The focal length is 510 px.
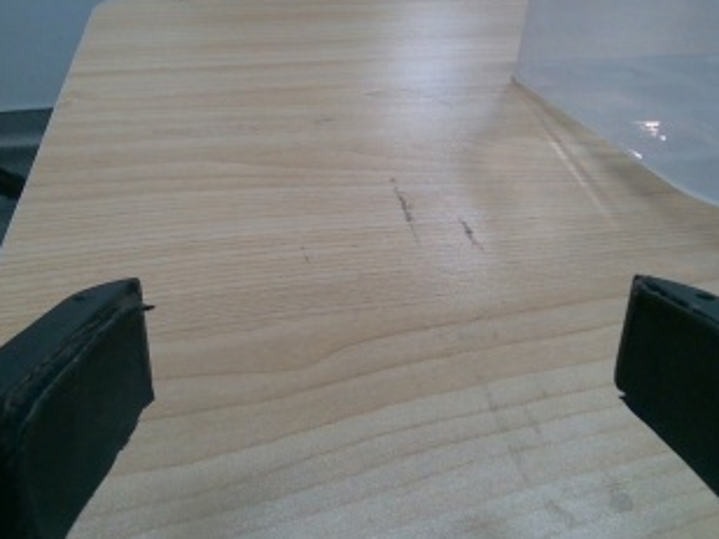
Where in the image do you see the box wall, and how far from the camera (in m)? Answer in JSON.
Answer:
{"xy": [685, 94], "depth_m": 0.272}

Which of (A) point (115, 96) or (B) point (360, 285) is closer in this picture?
(B) point (360, 285)

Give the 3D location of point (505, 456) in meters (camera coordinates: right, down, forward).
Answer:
(0.049, 0.063, 0.173)

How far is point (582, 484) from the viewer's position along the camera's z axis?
16.7 cm

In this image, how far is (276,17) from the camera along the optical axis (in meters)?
0.45

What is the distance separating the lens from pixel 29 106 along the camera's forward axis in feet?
4.69

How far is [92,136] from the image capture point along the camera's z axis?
29.2 cm

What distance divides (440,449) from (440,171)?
16.5 cm

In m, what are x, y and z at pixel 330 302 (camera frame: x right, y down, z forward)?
(-0.013, 0.014, 0.215)

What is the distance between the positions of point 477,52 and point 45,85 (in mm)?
1462

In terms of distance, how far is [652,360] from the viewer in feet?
0.31

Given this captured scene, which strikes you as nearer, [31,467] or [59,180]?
[31,467]

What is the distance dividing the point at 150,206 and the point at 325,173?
94 millimetres

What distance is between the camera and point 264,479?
16.0 cm

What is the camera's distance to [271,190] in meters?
0.27

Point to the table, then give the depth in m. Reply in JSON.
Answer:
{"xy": [325, 269], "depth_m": 0.228}

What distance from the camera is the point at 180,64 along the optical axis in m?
0.37

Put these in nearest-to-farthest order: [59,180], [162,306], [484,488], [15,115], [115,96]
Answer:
1. [484,488]
2. [162,306]
3. [59,180]
4. [115,96]
5. [15,115]
